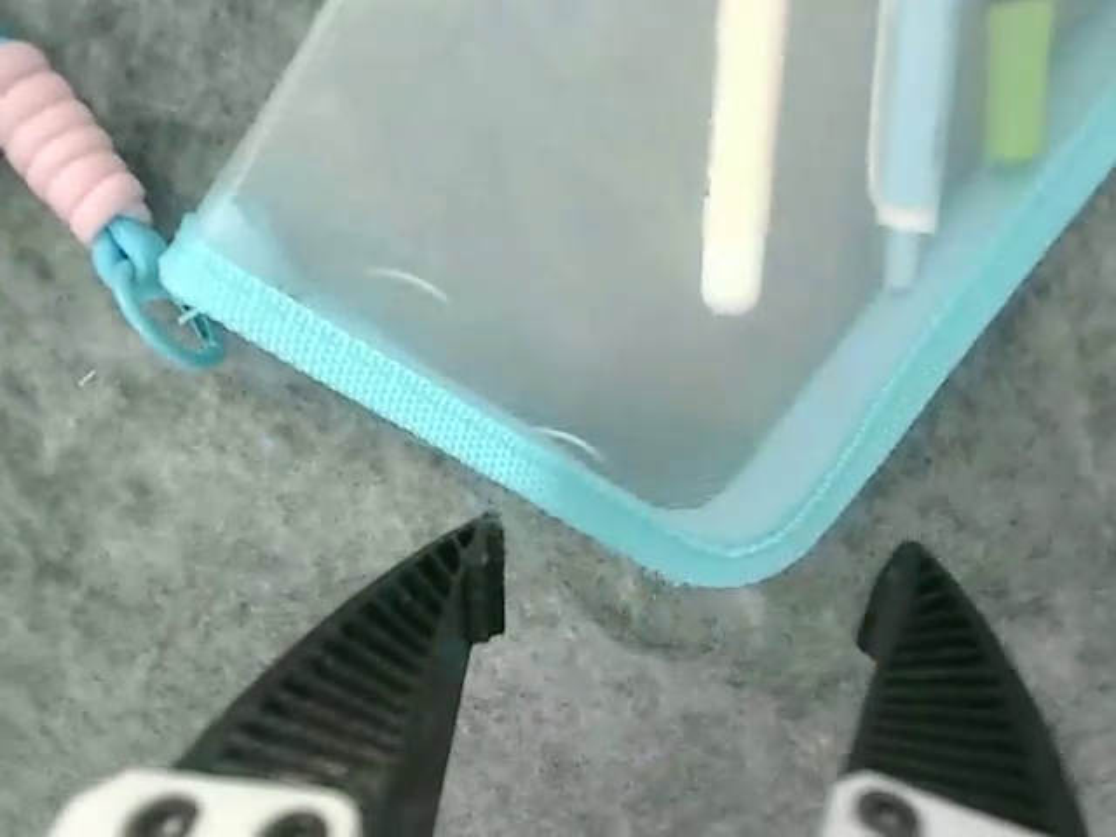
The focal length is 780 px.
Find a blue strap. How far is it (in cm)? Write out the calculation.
Position in the image: (129, 248)
Edge pixels: (110, 224), (199, 368)
Apparent span = sqrt((199 - 110)^2 + (368 - 224)^2) = 169 px
Physical span: about 3.0 cm
Distance = focal length * physical span / apparent span = 780 * 3.0 / 169 = 13.8 cm
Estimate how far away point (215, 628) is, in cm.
17.2
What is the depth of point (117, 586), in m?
0.169
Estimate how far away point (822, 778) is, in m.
0.186
